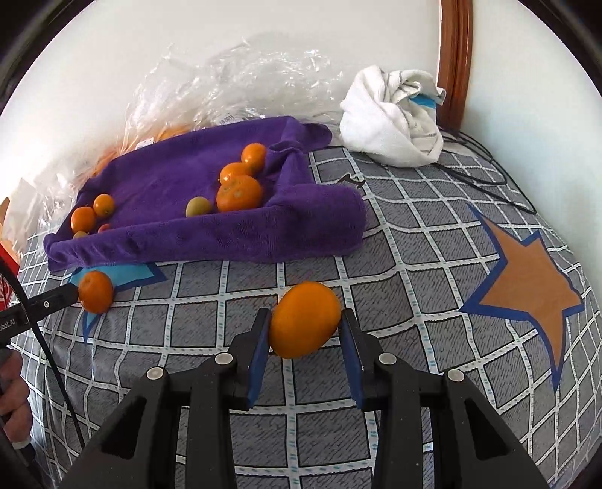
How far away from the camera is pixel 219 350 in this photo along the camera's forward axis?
131 mm

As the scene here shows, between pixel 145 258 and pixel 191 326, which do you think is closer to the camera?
pixel 191 326

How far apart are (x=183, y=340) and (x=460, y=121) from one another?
62.8cm

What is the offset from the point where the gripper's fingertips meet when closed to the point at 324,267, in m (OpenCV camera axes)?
(0.013, -0.029, 0.036)

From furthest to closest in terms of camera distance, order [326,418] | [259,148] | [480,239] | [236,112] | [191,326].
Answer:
[236,112]
[259,148]
[480,239]
[191,326]
[326,418]

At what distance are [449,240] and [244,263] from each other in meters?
0.170

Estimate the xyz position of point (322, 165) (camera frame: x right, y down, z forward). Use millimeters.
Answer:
(19, -101, 246)

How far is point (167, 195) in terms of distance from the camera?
234 millimetres

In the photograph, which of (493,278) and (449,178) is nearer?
(493,278)

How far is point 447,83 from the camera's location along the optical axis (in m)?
0.333

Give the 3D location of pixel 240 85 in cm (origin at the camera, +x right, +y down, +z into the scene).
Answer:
(-11.0, -29.3, 30.8)

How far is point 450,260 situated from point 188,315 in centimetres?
20.0

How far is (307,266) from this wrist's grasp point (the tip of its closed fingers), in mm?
47

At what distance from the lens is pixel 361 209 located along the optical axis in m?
0.155

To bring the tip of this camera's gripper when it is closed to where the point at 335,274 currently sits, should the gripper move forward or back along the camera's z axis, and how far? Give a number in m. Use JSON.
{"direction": "forward", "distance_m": 0.031}

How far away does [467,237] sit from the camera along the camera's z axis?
6.66 inches

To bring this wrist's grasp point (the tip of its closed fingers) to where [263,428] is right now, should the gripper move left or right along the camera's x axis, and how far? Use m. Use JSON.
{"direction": "left", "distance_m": 0.024}

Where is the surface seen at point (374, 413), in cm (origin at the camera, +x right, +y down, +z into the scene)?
(3.7, 8.5, 10.0)

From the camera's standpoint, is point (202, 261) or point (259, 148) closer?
point (202, 261)

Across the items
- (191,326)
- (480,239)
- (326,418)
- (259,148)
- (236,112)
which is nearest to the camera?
(326,418)

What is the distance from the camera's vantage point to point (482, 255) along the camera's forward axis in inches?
6.14

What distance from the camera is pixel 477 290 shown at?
0.137 metres

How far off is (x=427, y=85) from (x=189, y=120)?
0.401 metres

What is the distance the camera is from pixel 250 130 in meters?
0.281

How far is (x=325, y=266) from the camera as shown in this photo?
16.5 cm

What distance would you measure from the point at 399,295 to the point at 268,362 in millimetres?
92

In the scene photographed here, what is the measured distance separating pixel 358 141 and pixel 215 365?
0.251 m
